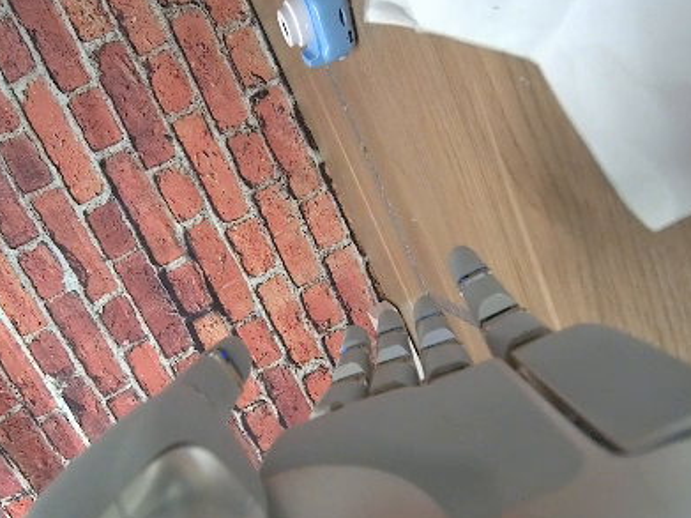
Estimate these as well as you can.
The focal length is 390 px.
Question: How much farther from the viewer is the spot at [599, 152] than the spot at [653, 59]? Answer in centimetres.
Answer: 3.3 centimeters

Question: how about the spot at [220, 48], is it farther than 50 centimeters from the camera
(Y/N)
Answer: Y

Question: How much distance separates the camera from the spot at [592, 319]? Answer in centimetres.
Answer: 21.8 centimeters

Question: So how far away from us is the spot at [80, 83] in this picture? Answer in centimetres.
Answer: 63.9 centimeters

Question: In this picture, how far from the camera is the spot at [168, 230]? Answer in centimetres.
Answer: 68.3 centimeters

Question: Tell me how far into the scene the spot at [529, 108] sits, measured from the camera. Answer in centimetres.
Answer: 19.6 centimeters

Question: Could you work out the distance between the spot at [599, 152] and the spot at [80, 83]? Answer in centimetres.
Answer: 74.7 centimeters

